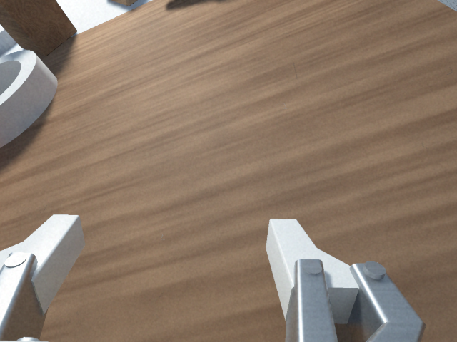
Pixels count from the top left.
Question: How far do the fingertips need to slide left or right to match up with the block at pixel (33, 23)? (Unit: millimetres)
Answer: left 158

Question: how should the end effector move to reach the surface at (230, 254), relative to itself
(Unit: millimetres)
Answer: right 20, down 15, forward 7

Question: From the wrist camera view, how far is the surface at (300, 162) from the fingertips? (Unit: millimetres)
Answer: 62

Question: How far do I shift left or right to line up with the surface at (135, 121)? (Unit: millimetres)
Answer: left 34

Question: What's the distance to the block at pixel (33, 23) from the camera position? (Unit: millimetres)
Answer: 275

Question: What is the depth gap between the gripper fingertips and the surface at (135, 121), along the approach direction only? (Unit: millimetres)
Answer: 96

